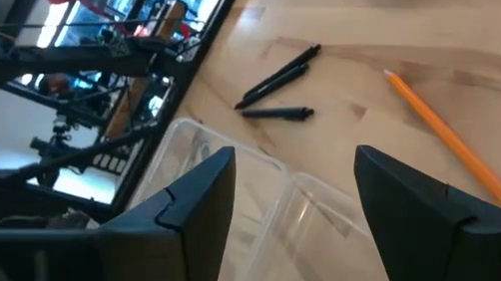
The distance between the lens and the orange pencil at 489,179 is 0.161 m.
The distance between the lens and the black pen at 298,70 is 0.351 m.
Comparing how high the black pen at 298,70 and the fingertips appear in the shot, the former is higher.
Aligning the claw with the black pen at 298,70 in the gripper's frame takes 0.017 m right and 0.028 m down.
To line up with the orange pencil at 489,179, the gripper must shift right.
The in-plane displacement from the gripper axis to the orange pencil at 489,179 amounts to 0.098 m right and 0.034 m down.
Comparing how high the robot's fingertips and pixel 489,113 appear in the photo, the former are lower.
